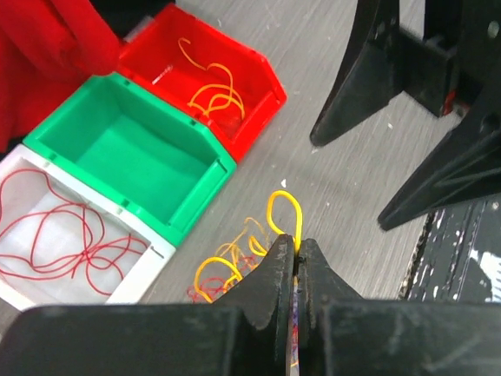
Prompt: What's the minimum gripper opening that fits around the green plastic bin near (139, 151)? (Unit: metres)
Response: Roughly 0.120 metres.

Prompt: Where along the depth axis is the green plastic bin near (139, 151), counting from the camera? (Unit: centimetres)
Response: 47.1 centimetres from the camera.

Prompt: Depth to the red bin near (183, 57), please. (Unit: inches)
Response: It's roughly 20.5 inches from the lens.

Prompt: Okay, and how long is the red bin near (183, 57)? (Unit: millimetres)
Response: I'd guess 181 millimetres.

